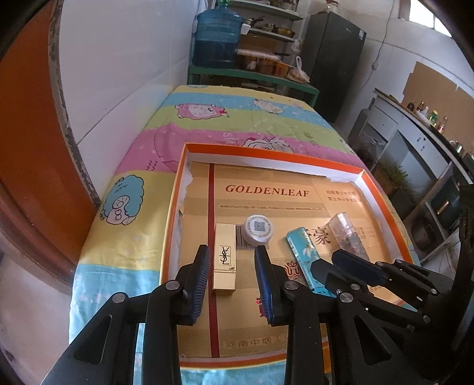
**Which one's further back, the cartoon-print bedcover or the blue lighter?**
the cartoon-print bedcover

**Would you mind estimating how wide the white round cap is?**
around 29 mm

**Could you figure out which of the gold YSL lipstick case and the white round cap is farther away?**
the white round cap

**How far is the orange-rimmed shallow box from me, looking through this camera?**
around 161 mm

